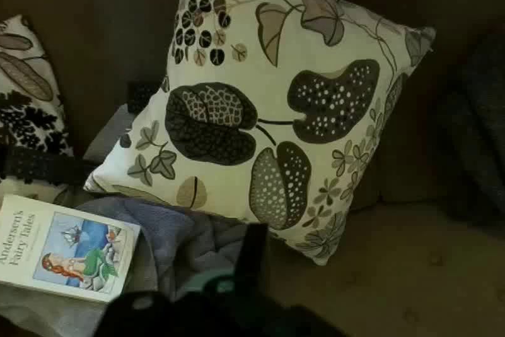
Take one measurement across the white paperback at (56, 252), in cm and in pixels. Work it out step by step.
Real size ~ 12.6 cm
Opposite edges: (47, 291), (68, 208)
Apparent size = sqrt((68 - 47)**2 + (291 - 208)**2) = 86 px
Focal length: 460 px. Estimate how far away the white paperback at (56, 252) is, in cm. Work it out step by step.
Depth = focal length * real size / apparent size = 460 * 12.6 / 86 = 67.4 cm
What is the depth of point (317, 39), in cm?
61.8
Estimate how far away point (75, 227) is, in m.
0.710
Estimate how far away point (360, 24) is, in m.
0.672
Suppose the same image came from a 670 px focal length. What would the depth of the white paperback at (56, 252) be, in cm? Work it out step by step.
Depth = focal length * real size / apparent size = 670 * 12.6 / 86 = 98.2 cm
